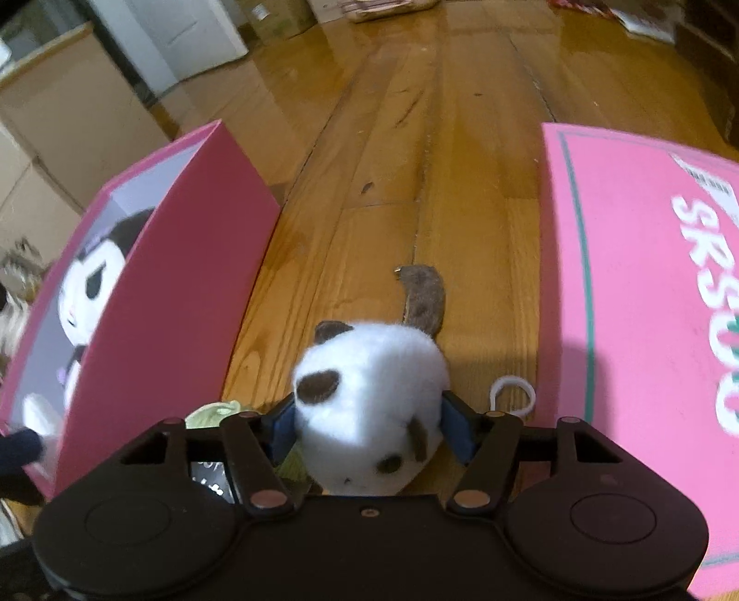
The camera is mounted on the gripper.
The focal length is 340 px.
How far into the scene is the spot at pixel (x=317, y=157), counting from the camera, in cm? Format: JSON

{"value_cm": 36}

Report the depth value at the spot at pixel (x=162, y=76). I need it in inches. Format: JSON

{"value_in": 45}

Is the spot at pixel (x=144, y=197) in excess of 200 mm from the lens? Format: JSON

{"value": true}

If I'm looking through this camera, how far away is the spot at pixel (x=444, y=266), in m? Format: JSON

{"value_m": 0.24}

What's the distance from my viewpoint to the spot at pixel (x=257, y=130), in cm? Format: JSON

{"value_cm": 46}

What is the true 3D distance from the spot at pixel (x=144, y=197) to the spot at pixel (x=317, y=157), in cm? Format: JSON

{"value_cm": 20}

